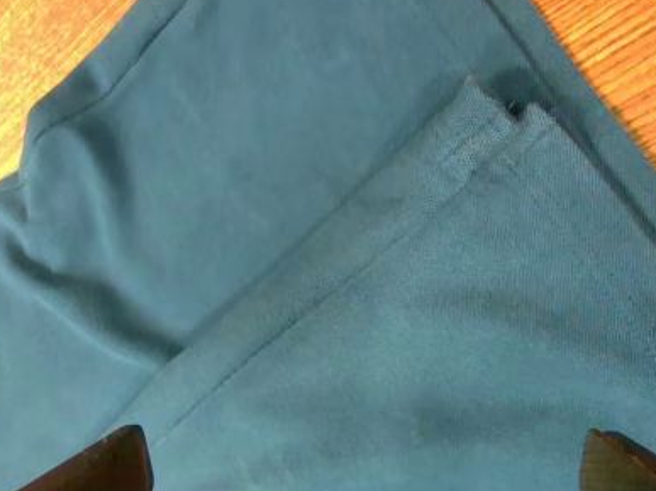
depth from camera for point (156,71)
Give it in centimeters. 27.3cm
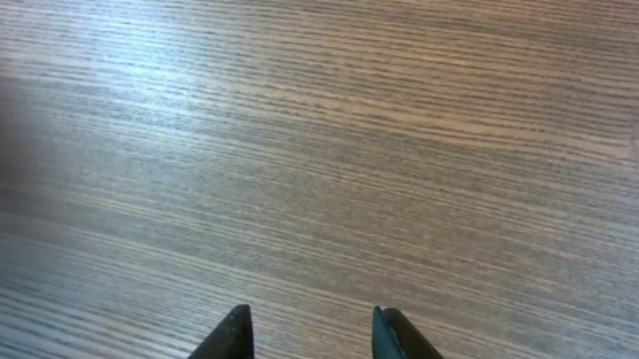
depth from camera for point (499,38)
Give it in centimeters. 19.4cm
